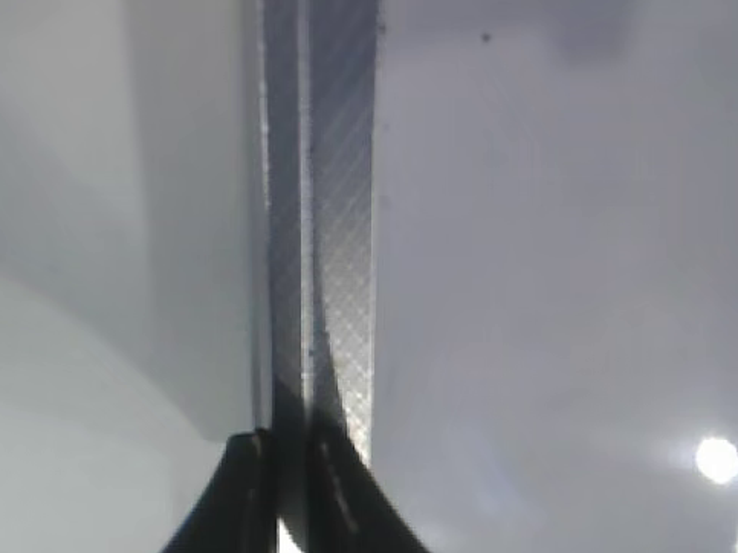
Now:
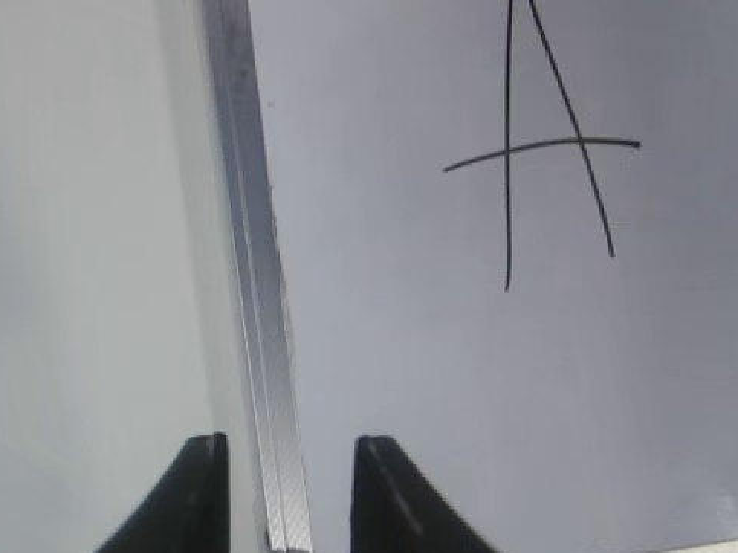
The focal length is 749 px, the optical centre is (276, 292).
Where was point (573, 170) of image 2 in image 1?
out of view
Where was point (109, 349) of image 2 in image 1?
out of view
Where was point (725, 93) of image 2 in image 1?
out of view
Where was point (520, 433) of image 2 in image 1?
out of view
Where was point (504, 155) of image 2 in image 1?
out of view
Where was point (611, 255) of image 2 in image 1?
out of view
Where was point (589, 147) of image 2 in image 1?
out of view
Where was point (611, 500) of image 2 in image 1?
out of view
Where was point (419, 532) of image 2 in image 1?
on the gripper
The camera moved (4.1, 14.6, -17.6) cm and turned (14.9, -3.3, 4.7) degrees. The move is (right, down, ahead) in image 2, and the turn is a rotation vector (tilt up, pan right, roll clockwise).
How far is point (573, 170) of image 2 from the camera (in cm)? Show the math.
Match in image 1: out of view, so can't triangulate
Depth by eye ≈ 35.1 cm
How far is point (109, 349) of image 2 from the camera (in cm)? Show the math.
Match in image 1: out of view, so can't triangulate
Depth by eye ≈ 33.7 cm
